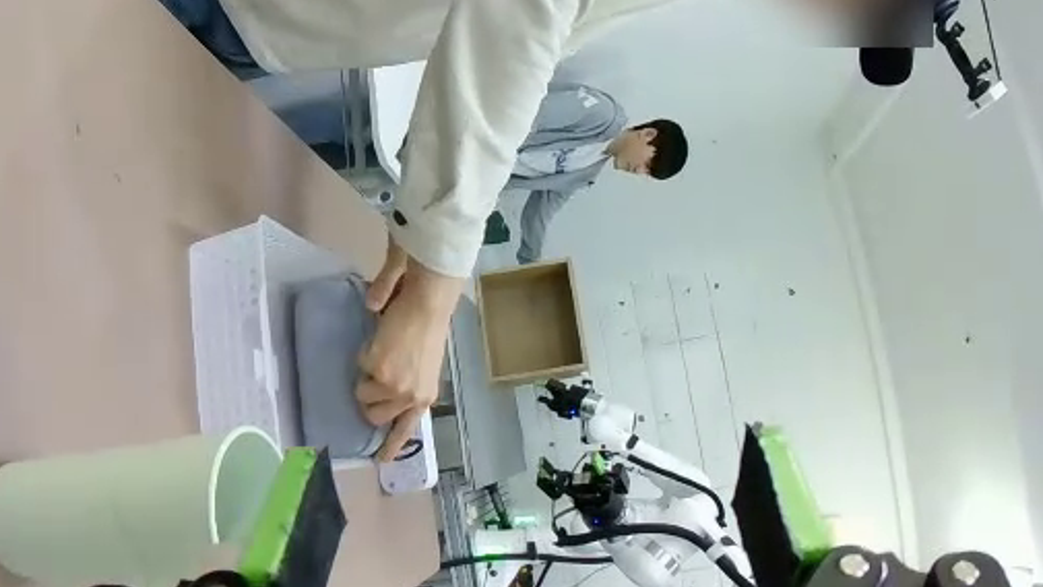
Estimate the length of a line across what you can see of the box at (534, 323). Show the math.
Actual size ≈ 31.0 cm
Endpoints: (484, 332), (580, 316)
Size in pixels = √((580 - 484)² + (332 - 316)²) = 97 px
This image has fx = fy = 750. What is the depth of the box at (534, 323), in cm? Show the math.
Depth = focal length · actual size / size in pixels = 750 · 31.0 / 97 = 239.7 cm
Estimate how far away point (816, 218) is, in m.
3.48
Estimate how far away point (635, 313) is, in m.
3.52
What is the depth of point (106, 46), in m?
0.51
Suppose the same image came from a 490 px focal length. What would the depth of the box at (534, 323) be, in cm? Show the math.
Depth = focal length · actual size / size in pixels = 490 · 31.0 / 97 = 156.6 cm
